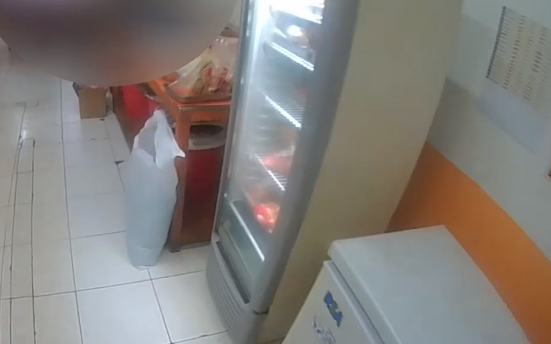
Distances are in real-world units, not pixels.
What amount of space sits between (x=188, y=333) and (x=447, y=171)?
126.9 cm

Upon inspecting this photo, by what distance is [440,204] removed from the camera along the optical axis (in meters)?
1.198

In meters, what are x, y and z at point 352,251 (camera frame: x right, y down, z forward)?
(0.202, 0.191, 0.893)

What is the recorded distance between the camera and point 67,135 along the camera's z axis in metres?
2.591

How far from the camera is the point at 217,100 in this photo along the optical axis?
5.339ft

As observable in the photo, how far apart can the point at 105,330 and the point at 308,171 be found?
1131mm

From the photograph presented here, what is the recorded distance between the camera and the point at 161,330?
57.35 inches

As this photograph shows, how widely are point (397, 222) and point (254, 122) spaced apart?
2.187ft

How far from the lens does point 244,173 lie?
1531 millimetres

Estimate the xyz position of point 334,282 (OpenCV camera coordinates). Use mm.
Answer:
(171, 284, 937)

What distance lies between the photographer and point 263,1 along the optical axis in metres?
1.181

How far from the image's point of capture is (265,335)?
4.788ft

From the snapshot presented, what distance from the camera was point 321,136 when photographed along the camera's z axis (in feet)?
3.251

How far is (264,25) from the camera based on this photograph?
1.216m

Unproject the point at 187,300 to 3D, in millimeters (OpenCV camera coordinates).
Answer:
(-413, 629, 1657)

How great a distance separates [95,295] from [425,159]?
5.116ft
